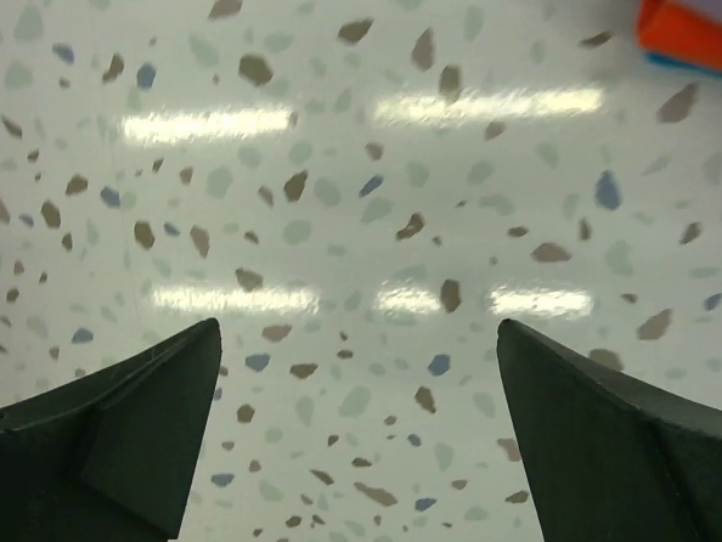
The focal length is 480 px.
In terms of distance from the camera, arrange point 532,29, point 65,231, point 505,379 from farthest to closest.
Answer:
1. point 65,231
2. point 532,29
3. point 505,379

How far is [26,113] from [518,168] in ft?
1.03

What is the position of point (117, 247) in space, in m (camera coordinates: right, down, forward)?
(-0.165, -0.016, 0.322)

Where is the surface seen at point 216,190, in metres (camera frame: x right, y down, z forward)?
(-0.090, -0.051, 0.300)

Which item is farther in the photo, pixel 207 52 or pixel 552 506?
pixel 207 52

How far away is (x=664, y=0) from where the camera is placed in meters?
0.19

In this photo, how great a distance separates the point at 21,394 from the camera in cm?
36.9

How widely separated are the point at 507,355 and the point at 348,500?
0.24 m

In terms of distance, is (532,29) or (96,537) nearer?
(96,537)

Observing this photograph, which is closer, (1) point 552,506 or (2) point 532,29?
(1) point 552,506

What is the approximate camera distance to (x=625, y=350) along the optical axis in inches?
10.85

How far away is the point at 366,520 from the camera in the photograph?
13.24 inches

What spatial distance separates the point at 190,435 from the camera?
12.2 centimetres

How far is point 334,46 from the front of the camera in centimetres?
26.7

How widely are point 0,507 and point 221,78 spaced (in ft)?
0.88

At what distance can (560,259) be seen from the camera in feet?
0.89

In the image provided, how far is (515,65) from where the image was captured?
252mm

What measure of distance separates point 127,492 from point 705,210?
289 mm

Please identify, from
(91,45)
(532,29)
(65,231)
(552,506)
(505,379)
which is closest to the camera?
(552,506)

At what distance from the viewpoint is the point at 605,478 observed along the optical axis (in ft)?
0.27

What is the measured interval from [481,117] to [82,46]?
0.25 metres

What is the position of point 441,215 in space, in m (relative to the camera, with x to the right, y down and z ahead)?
(0.047, -0.032, 0.278)

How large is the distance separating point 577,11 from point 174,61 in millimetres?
227
